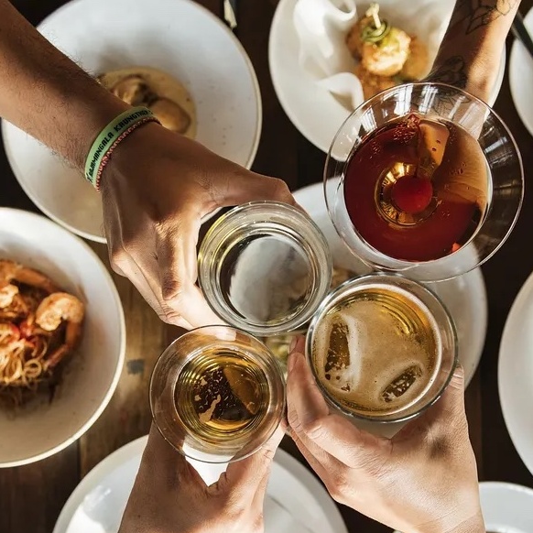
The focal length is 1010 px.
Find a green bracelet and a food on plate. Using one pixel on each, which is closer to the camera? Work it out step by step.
Green bracelet: pixel (113, 138), depth ≈ 74.9 cm
Food on plate: pixel (0, 333), depth ≈ 91.2 cm
Compare the depths: 74.9 < 91.2
Closer to the camera: green bracelet
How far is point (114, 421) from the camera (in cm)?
93.7
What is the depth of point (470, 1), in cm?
80.1
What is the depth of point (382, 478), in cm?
72.8
